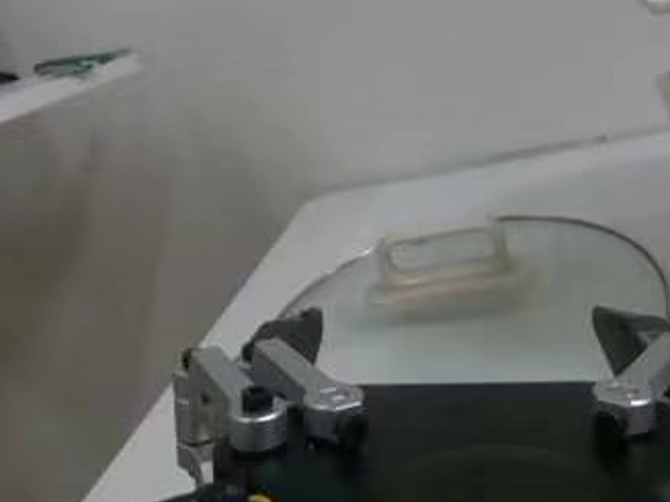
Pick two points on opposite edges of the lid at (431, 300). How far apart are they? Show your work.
Actual size ≈ 28.3 cm
Opposite edges: (293, 303), (668, 297)
Apparent size = √((668 − 293)² + (303 − 297)²) = 375 px
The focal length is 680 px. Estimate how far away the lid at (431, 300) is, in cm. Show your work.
Depth = focal length × actual size ÷ apparent size = 680 × 28.3 ÷ 375 = 51.3 cm
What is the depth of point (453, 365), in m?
0.414
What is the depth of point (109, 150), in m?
0.823
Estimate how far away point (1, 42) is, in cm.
80.3
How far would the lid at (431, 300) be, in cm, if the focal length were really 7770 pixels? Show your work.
Depth = focal length × actual size ÷ apparent size = 7770 × 28.3 ÷ 375 = 586.4 cm
